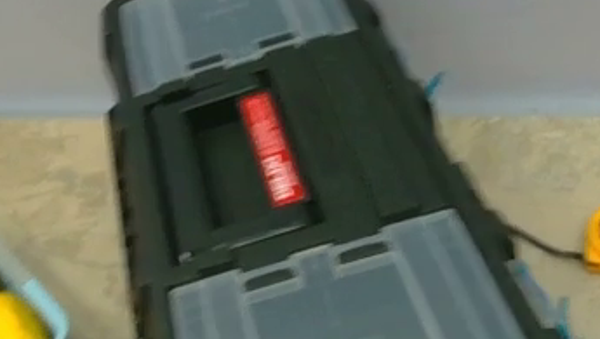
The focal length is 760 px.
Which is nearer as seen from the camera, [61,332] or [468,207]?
[468,207]

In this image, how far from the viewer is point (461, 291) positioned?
0.340 m

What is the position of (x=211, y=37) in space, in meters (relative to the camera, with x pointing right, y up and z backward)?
(-0.059, 0.086, -0.489)

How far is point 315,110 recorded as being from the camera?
1.413ft

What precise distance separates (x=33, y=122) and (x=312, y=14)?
0.420 m

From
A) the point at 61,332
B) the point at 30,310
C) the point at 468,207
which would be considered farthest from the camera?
the point at 30,310

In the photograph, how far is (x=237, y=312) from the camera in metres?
0.348

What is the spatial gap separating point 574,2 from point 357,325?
39.8 centimetres

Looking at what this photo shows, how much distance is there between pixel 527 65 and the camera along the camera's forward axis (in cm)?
67.5

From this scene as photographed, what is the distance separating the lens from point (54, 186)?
2.342 feet

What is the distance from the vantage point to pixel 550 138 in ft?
2.207

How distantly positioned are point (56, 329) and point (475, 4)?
0.416 metres

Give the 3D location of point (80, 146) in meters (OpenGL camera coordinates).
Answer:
(-0.224, 0.023, -0.748)

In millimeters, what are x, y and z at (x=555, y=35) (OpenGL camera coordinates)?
(206, 109, -649)

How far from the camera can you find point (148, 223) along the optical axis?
0.391 meters

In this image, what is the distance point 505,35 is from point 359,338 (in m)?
0.399

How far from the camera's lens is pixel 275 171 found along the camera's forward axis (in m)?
0.406

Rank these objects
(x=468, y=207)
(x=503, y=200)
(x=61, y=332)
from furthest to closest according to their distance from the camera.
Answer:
1. (x=503, y=200)
2. (x=61, y=332)
3. (x=468, y=207)

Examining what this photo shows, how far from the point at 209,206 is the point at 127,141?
74 millimetres

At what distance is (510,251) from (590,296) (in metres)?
0.226

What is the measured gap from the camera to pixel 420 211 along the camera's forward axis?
0.373 m

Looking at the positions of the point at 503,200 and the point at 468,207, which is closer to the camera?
the point at 468,207

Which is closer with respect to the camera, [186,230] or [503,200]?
[186,230]
